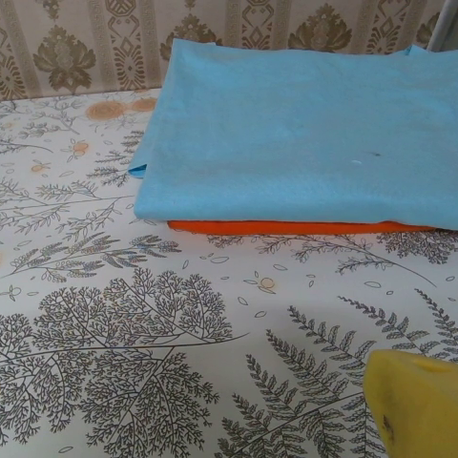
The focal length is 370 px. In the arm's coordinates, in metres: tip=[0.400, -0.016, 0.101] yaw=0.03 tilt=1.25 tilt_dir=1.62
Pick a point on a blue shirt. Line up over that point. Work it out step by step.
Blue shirt: at (316, 134)
Spot straight below the gripper: below the picture
Offset right in the picture ≈ 0.091 m
Offset up in the picture ≈ 0.176 m
Picture right, in the arm's axes = (cos(yaw), sin(yaw)) = (cos(0.03), sin(0.03)) = (1.000, 0.030)
Picture up, in the arm's axes = (-sin(yaw), cos(yaw)) = (-0.030, 1.000)
Move = offset right × picture right + offset up × picture up = 0.091 × (1.000, 0.030) + 0.176 × (-0.030, 1.000) = (0.086, 0.179) m
New position = tip + move = (0.400, -0.016) + (0.086, 0.179) = (0.486, 0.163) m
Length of the move = √(0.086² + 0.179²) = 0.199 m
Lined up before the move (within 0.02 m)? 0.199 ≥ 0.02, so no
